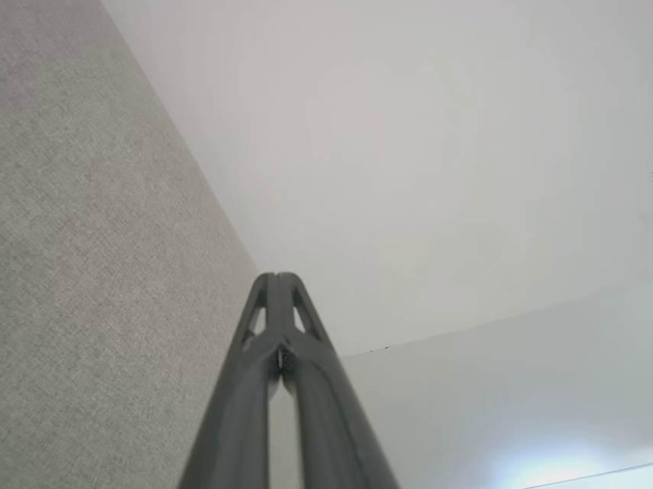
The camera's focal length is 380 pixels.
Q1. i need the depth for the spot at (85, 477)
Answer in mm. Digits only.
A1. 173

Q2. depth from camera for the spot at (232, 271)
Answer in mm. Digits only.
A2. 410

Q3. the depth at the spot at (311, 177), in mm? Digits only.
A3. 660

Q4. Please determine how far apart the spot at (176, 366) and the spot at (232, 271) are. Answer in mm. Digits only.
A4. 162

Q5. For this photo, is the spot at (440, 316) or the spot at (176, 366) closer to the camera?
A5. spot at (176, 366)

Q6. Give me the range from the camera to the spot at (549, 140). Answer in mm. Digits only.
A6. 596

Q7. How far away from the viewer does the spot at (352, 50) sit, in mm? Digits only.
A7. 535

